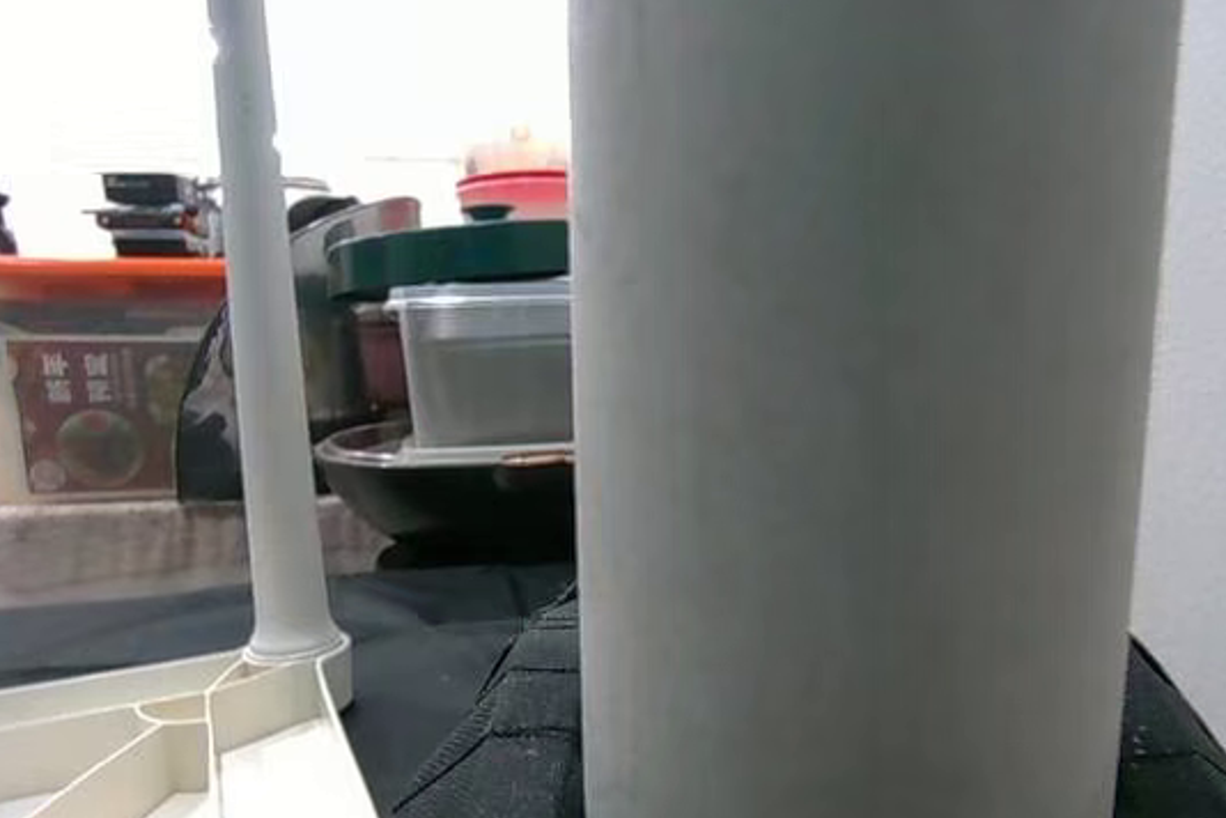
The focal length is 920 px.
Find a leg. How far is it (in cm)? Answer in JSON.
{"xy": [873, 483], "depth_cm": 5.6}
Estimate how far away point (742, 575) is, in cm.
5.6
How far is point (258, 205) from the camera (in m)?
0.458
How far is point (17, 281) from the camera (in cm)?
93.6
